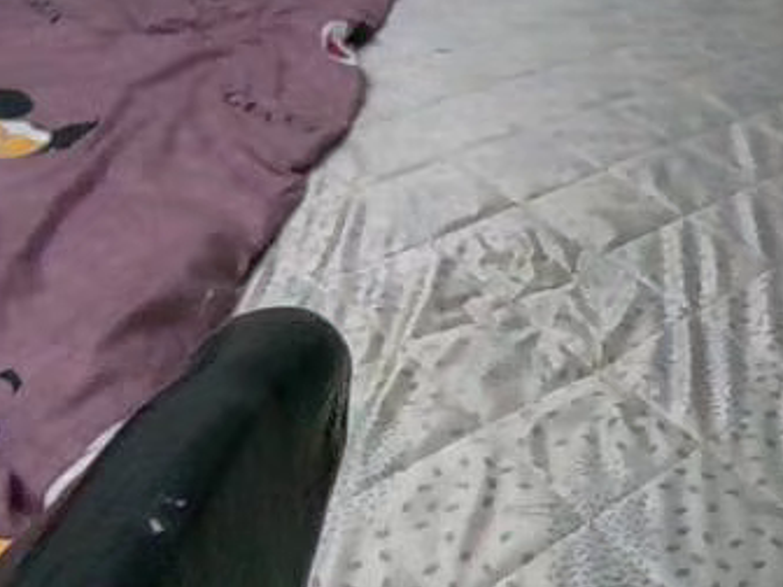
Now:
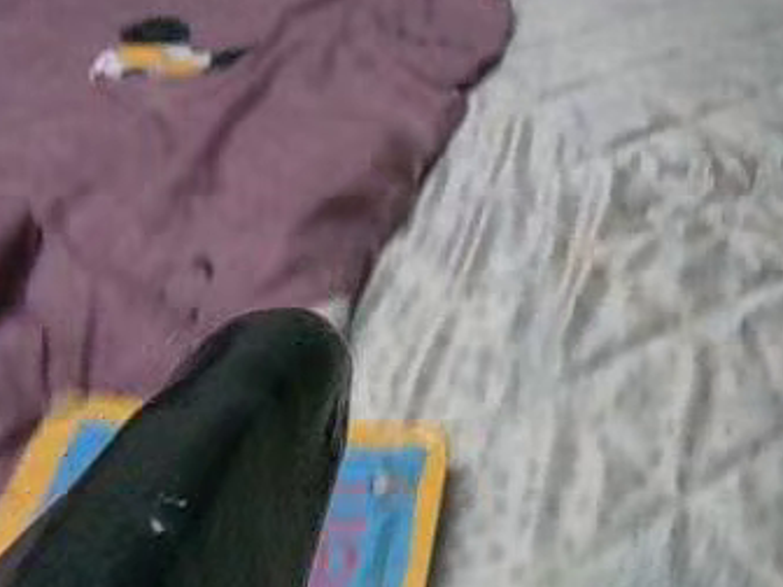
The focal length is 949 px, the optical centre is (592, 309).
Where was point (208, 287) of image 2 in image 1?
[12, 405]
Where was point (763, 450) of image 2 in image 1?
[534, 560]
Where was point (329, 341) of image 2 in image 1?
on the gripper
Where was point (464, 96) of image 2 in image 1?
[303, 178]
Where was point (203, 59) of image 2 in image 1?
[43, 137]
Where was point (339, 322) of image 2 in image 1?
hidden
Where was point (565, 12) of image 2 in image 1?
[417, 82]
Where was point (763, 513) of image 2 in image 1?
out of view
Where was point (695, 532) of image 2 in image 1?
out of view
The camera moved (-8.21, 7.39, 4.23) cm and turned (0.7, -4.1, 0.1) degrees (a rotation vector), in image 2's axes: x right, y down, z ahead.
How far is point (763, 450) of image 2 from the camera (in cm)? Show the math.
In image 1: (534, 560)
Lens distortion: small
With the camera's turn undone = (534, 560) rotated by (-0.7, 4.1, -0.1) degrees = (602, 572)
Parallax in x = 602 - 763 = -161 px
Pixels from centre = 602 - 592 = 10 px
Depth = (focal length × move right - pixels from centre × move ahead) / parallax = (949 × (-8.21) - 10 × 4.23) / (-161) = (-7791.29 - 42.3) / (-161) = -7833.59 / (-161) = 48.7 cm
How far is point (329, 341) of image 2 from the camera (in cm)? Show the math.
In image 1: it moves with the camera, so can't triangulate
Depth ≈ 9.6 cm
